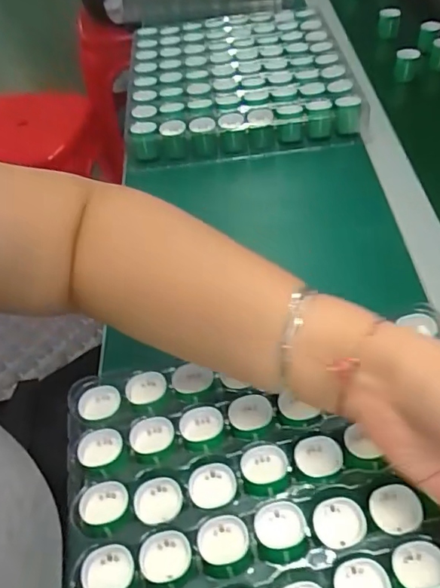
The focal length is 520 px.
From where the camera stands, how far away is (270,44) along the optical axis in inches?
29.25

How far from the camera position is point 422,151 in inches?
28.56

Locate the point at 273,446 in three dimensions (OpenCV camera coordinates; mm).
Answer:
(36, 104, 357)

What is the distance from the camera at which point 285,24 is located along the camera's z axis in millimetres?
772

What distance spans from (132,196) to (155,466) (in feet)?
0.596

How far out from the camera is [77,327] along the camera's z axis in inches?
37.05

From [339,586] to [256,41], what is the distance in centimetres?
69.4

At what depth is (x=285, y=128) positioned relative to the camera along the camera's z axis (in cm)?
62.1

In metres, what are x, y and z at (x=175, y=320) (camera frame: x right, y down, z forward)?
(-0.028, 0.016, 0.329)

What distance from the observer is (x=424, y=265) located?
52.9cm

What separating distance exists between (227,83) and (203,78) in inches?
1.43

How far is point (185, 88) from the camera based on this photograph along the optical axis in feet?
2.239

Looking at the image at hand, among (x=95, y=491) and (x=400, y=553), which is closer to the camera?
(x=400, y=553)

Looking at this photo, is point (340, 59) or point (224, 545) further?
point (340, 59)

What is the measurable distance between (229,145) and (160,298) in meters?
0.363

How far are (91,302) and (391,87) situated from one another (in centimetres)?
61.6

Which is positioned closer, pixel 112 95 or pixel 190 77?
pixel 190 77

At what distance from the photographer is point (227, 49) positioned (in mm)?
749

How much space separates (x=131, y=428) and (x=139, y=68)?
0.547 metres

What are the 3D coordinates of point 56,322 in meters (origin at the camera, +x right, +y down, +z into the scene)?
(-0.291, 0.050, 0.944)

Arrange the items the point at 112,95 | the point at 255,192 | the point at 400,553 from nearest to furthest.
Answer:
the point at 400,553, the point at 255,192, the point at 112,95

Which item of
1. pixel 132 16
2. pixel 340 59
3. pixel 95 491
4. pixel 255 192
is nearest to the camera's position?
pixel 95 491

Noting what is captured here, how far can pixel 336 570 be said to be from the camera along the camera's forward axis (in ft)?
1.003
